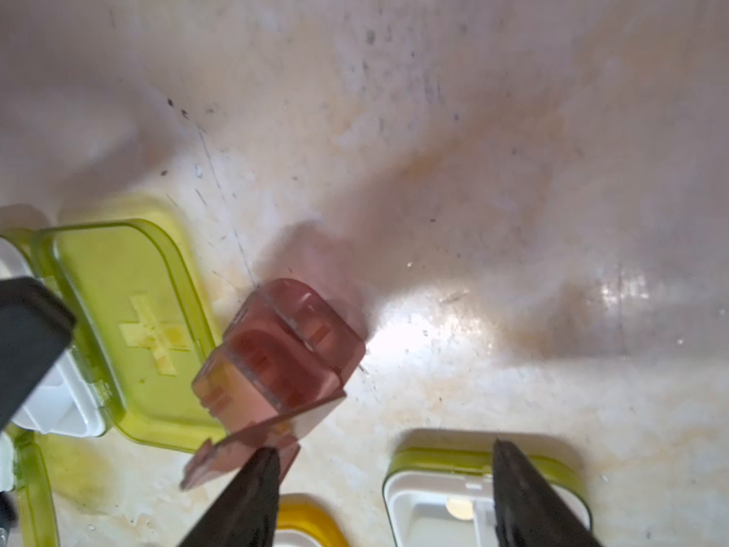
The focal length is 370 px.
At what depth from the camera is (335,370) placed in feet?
0.396

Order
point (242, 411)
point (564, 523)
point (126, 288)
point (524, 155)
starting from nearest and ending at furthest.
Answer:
point (564, 523), point (524, 155), point (242, 411), point (126, 288)

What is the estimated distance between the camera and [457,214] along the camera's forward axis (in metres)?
0.105

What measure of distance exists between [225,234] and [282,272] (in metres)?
0.024

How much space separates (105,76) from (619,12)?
15.1 cm

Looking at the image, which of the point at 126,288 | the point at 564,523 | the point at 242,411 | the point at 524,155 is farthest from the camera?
the point at 126,288

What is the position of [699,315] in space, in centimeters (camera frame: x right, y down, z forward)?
(9.0, 1.0, 9.4)

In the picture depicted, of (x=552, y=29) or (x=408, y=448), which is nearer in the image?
(x=552, y=29)

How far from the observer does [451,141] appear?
0.323 ft

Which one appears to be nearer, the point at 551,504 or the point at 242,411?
the point at 551,504

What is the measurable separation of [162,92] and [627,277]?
0.491 ft

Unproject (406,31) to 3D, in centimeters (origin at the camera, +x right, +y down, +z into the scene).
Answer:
(1.1, -5.8, 9.2)

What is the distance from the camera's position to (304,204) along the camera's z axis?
0.119m

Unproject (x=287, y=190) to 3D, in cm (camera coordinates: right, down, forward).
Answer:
(-2.4, -2.5, 12.0)

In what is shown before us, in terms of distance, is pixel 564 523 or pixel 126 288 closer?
pixel 564 523

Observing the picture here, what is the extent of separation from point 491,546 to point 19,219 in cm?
22.9

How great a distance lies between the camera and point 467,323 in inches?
4.58

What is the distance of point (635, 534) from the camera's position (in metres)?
0.125

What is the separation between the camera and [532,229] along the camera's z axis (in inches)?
3.93

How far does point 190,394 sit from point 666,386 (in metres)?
0.181

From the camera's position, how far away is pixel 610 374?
0.108 metres

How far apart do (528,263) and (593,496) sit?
85mm

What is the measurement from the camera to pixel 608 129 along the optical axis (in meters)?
0.086
